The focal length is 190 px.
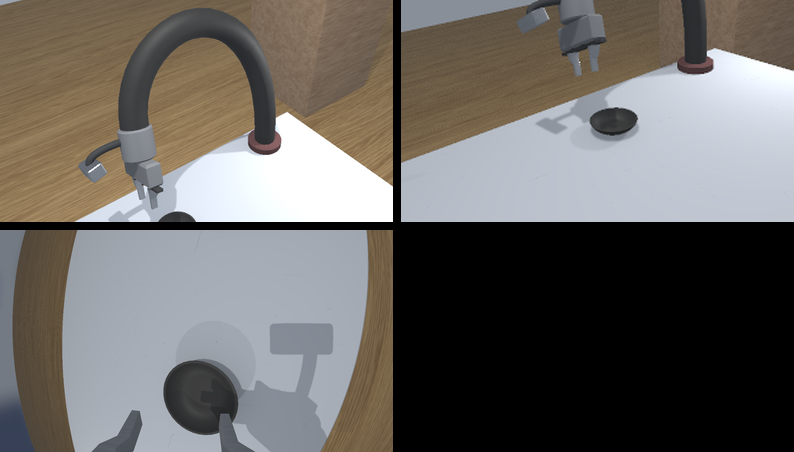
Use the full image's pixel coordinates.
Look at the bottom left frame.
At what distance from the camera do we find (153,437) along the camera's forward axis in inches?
10.86

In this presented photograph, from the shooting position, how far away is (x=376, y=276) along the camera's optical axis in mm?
610

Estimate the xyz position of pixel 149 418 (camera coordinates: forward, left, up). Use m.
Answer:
(0.275, 0.073, -0.119)

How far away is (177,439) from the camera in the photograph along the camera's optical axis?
0.26 m

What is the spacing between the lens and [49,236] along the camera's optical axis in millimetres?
1756

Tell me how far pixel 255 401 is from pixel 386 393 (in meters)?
1.03

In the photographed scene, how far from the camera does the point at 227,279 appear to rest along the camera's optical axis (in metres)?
0.21

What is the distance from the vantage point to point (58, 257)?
63.46 inches

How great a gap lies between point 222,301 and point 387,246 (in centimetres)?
110.8

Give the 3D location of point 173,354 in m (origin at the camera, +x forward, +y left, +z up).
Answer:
(0.245, 0.030, -0.018)

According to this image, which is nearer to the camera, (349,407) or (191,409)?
(191,409)

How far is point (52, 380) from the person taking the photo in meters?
1.86

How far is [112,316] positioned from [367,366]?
1056 mm

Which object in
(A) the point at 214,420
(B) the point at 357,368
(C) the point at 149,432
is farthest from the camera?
(B) the point at 357,368

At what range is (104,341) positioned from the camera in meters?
0.30

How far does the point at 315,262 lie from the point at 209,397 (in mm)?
198

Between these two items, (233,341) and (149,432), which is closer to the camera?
(233,341)
